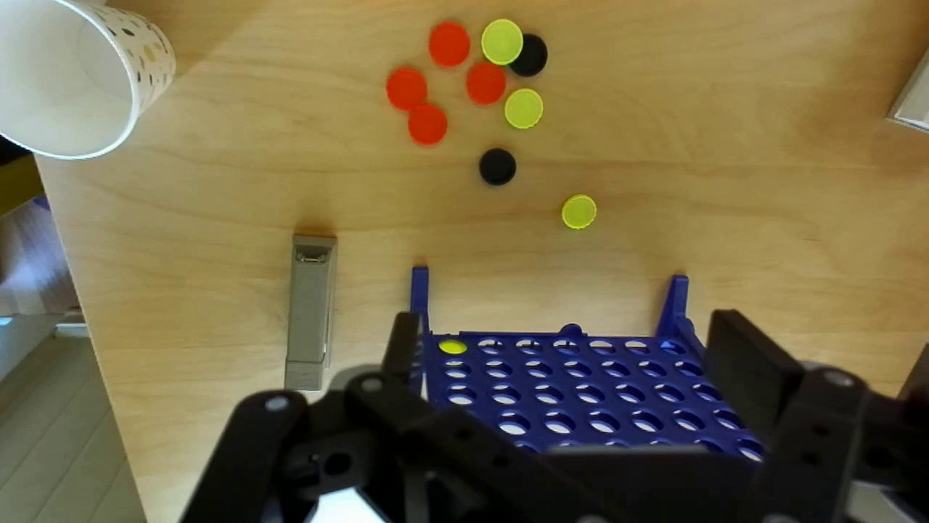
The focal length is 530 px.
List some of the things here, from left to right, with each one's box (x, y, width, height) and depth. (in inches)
- white paper cup: [0, 0, 176, 160]; 15.3 in
- red disc: [386, 68, 41, 43]; 16.5 in
- red disc: [408, 105, 39, 40]; 17.2 in
- blue connect four grid: [411, 267, 352, 194]; 16.7 in
- red disc: [429, 23, 41, 45]; 16.1 in
- yellow disc: [438, 339, 29, 15]; 18.3 in
- red disc: [466, 62, 40, 43]; 16.8 in
- black disc: [479, 148, 38, 38]; 18.1 in
- yellow disc: [481, 19, 42, 46]; 16.1 in
- yellow disc: [504, 88, 40, 41]; 17.3 in
- black disc: [509, 34, 39, 43]; 16.6 in
- yellow disc: [562, 194, 35, 36]; 19.3 in

